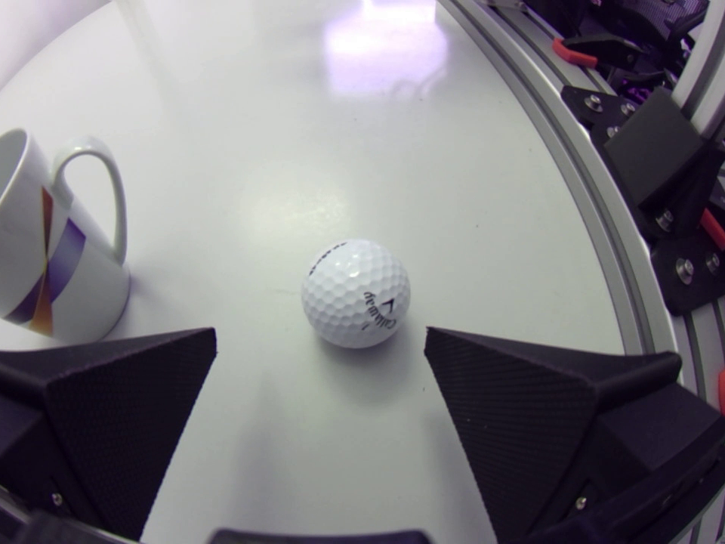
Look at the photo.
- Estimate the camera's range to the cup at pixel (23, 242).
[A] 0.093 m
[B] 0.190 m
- [A]
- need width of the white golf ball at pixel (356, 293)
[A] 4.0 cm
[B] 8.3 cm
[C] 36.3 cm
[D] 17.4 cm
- [A]
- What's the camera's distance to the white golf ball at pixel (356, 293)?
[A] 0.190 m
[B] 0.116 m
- [B]
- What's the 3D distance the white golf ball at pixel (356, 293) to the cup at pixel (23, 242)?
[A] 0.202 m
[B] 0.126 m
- [B]
